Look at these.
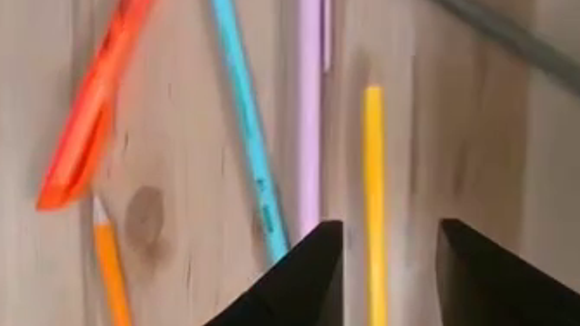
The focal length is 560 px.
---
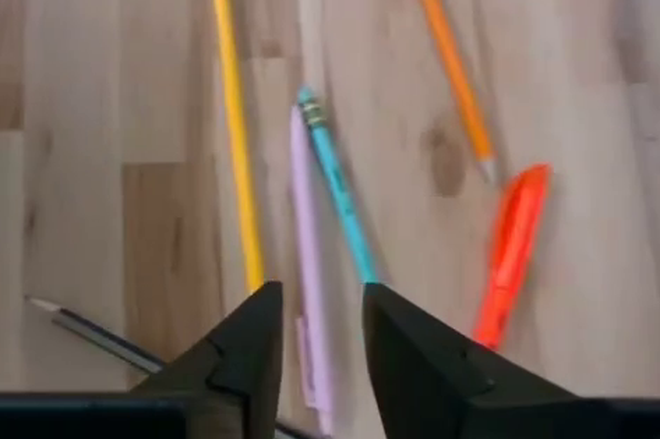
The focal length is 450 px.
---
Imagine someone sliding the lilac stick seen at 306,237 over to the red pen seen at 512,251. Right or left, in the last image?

right

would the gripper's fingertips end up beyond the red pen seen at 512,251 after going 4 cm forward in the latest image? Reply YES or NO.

NO

